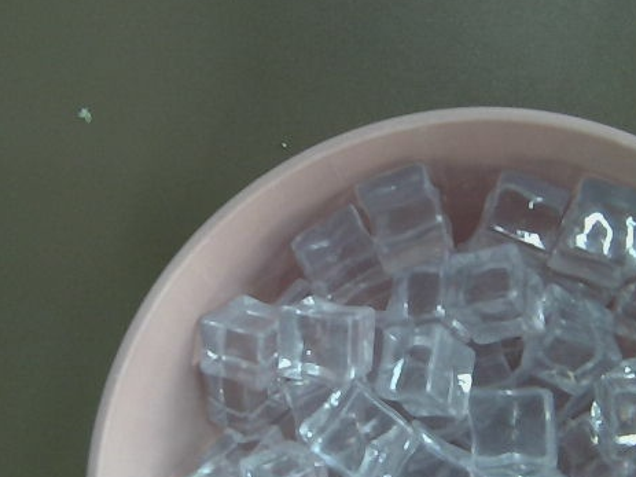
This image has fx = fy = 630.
Given the point at (192, 8) and the point at (438, 366), the farther one from the lens is the point at (192, 8).
